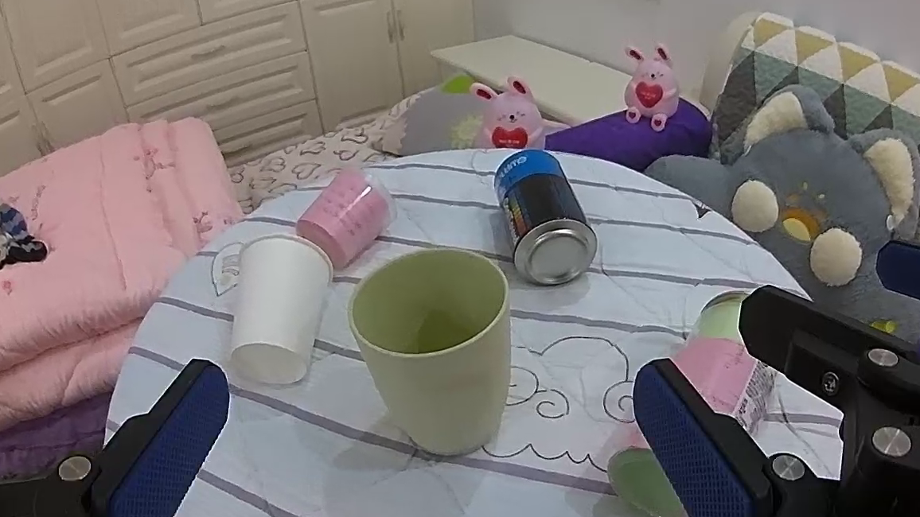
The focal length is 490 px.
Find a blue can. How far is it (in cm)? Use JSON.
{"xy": [555, 242], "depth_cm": 34.5}
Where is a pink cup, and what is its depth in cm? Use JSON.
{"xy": [352, 213], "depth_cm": 40.0}
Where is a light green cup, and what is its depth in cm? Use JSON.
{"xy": [431, 314], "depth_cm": 27.7}
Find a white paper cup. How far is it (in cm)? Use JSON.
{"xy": [286, 274], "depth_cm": 32.3}
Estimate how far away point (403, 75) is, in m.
2.13
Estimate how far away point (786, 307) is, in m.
0.09
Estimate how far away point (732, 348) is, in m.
0.22
